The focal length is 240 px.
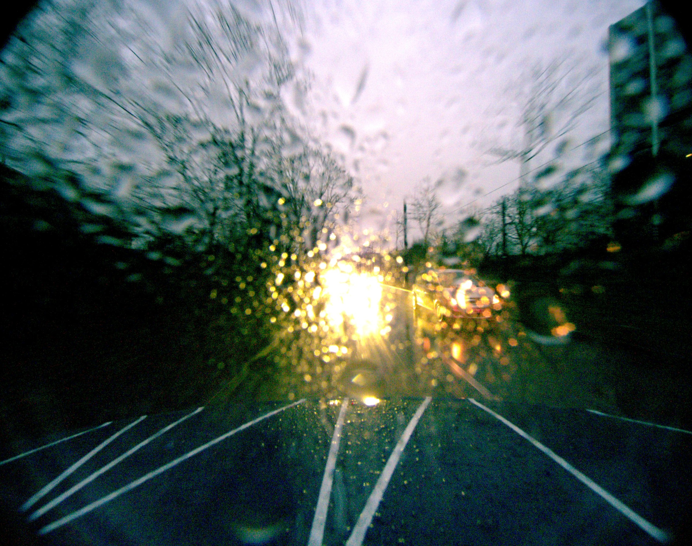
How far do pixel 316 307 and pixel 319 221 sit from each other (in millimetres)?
13979

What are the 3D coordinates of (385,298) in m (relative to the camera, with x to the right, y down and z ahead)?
(2.48, 1.46, 15.76)

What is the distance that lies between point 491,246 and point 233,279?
56.5m

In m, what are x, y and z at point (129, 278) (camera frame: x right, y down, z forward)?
(-5.24, 0.07, 5.83)

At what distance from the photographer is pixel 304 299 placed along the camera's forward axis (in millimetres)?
13311

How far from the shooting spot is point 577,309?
893 cm

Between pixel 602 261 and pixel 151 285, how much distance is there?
128 ft

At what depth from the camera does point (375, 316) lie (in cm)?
941

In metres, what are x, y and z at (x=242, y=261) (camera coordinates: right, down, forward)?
(-6.67, -0.90, 15.50)

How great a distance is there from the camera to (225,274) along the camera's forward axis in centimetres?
1099

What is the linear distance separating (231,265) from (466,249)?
1923 inches

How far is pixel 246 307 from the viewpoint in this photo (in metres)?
8.26

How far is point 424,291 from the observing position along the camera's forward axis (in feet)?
28.3

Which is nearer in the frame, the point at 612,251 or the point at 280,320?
the point at 280,320

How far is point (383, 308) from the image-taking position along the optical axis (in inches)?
455

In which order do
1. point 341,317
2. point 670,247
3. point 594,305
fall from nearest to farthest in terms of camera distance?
1. point 594,305
2. point 341,317
3. point 670,247

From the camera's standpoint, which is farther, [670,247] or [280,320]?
[670,247]

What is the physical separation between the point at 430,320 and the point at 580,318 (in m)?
4.28

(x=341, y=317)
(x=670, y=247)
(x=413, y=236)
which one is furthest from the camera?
(x=413, y=236)

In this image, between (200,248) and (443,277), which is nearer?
(443,277)

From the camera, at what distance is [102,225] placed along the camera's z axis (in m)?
7.02

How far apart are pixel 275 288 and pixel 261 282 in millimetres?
1603

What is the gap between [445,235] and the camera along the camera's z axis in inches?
1514
